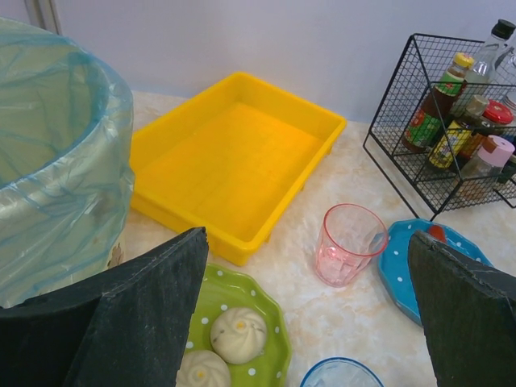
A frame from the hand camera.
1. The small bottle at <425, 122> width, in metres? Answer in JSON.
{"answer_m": 0.049}
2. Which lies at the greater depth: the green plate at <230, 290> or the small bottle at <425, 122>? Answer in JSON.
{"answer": "small bottle"}
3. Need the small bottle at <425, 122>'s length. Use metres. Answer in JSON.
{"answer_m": 0.190}
